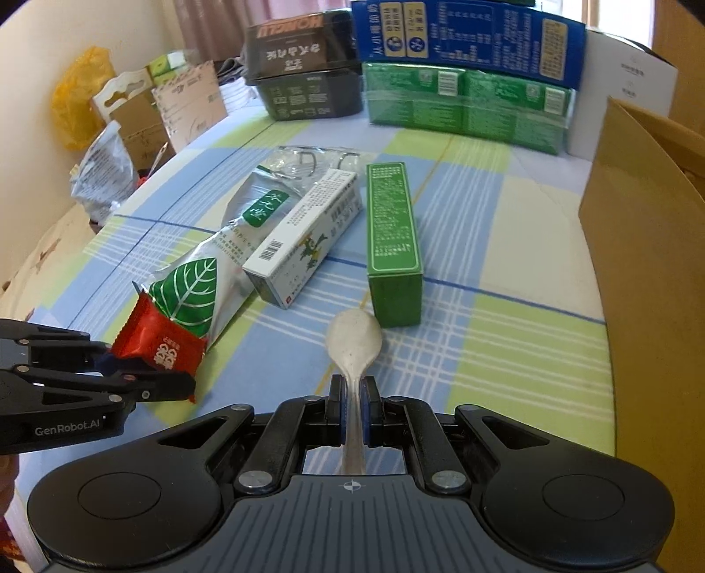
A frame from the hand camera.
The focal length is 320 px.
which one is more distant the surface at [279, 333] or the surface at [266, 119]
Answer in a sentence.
Given the surface at [279, 333] and the surface at [266, 119], the farther one from the lens is the surface at [266, 119].

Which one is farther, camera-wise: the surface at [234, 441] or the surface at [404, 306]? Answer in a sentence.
Of the surface at [234, 441] and the surface at [404, 306], the one with the larger depth is the surface at [404, 306].

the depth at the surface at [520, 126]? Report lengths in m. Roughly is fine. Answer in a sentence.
The surface at [520, 126] lies at roughly 0.32 metres from the camera.

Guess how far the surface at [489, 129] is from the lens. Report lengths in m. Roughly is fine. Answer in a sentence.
The distance between the lens and the surface at [489, 129] is 0.34 metres.

